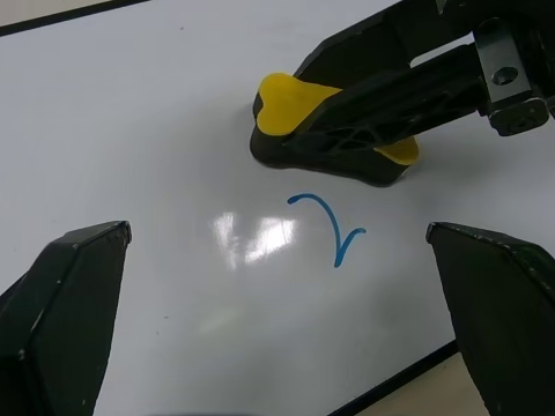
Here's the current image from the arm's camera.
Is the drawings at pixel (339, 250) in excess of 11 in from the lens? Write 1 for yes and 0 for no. 0
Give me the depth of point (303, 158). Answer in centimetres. 18.8 cm.
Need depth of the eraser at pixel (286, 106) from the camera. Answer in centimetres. 17.6 cm.
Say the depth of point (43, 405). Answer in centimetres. 6.1 cm.
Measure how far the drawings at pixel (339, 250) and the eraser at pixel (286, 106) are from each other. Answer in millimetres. 61 mm.
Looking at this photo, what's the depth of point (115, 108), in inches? 7.2 in.
